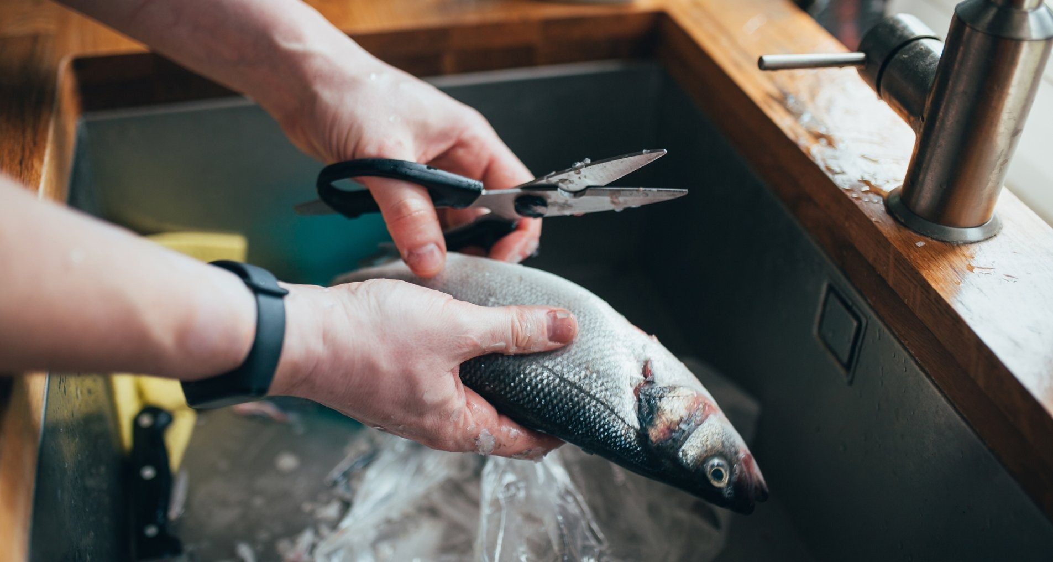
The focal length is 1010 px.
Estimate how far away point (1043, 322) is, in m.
0.484
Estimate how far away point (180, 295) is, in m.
0.420
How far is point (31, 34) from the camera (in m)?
0.728
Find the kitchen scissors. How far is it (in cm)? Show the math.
Pixel: (501, 203)
Opposite edges: (296, 207), (685, 191)
Span in pixels = √((685 − 296)² + (207 − 191)²) = 389 px
Physical span ≈ 22.2 cm
Depth = focal length × physical span / span in pixels = 1010 × 22.2 / 389 = 57.6 cm
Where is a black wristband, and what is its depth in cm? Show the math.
Pixel: (258, 353)
Opposite edges: (225, 405), (273, 275)
Span in pixels = √((273 − 225)² + (405 − 275)²) = 139 px
Physical span ≈ 6.2 cm
Depth = focal length × physical span / span in pixels = 1010 × 6.2 / 139 = 45.1 cm
